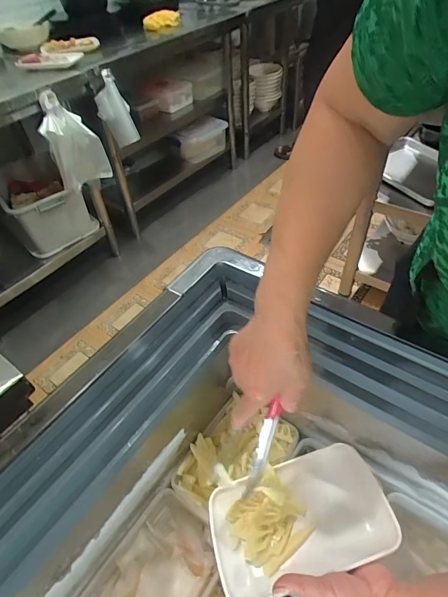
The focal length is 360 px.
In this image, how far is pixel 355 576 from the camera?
382mm

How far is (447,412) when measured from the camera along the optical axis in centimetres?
38.0

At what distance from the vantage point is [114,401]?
40.3 centimetres

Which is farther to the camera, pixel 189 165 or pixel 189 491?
pixel 189 165

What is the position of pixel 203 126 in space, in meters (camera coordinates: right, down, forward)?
(-0.098, -0.818, 1.705)

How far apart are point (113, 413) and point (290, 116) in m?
2.044

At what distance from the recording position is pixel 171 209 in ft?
5.819

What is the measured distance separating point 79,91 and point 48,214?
0.439 metres

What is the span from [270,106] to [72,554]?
2225mm

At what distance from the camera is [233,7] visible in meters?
1.543

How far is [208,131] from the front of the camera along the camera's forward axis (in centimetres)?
174.4

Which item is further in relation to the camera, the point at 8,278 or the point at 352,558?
the point at 8,278

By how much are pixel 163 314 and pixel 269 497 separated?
0.871 ft

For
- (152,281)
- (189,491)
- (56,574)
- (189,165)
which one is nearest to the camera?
(56,574)

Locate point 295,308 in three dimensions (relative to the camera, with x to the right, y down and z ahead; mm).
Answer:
(63, 9, 317)

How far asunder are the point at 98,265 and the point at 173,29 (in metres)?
0.973

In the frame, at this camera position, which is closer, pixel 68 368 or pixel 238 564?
pixel 238 564

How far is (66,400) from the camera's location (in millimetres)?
368

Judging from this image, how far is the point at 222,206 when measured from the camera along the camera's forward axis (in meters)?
2.040

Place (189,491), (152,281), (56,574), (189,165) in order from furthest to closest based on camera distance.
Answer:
(189,165)
(152,281)
(189,491)
(56,574)

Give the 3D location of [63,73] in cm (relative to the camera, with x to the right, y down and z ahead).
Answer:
(-48.8, -68.2, 108.8)

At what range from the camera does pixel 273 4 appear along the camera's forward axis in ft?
5.763
